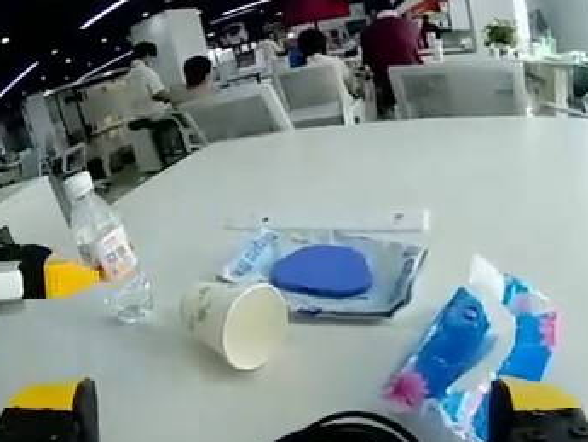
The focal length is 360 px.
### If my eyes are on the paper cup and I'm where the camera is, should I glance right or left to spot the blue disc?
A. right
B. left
A

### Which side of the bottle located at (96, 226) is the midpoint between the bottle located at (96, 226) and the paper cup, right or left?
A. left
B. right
B

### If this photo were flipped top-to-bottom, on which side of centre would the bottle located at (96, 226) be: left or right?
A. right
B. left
B

